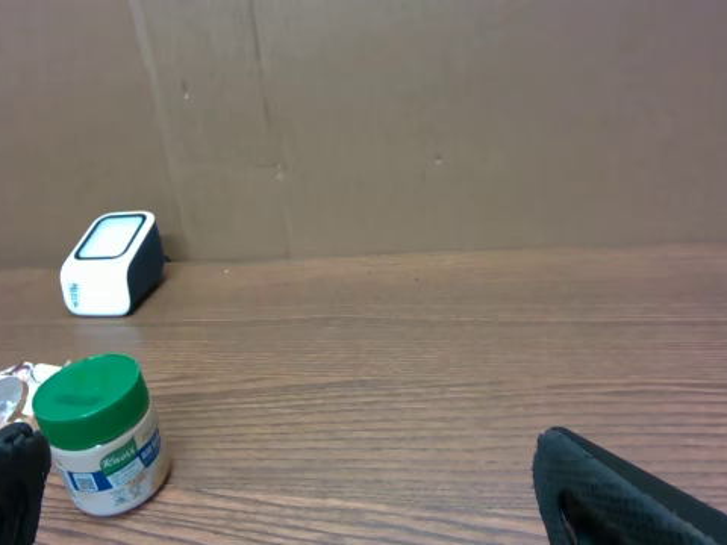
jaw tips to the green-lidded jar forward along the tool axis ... 15.8 cm
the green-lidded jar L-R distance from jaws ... 12.5 cm to the left
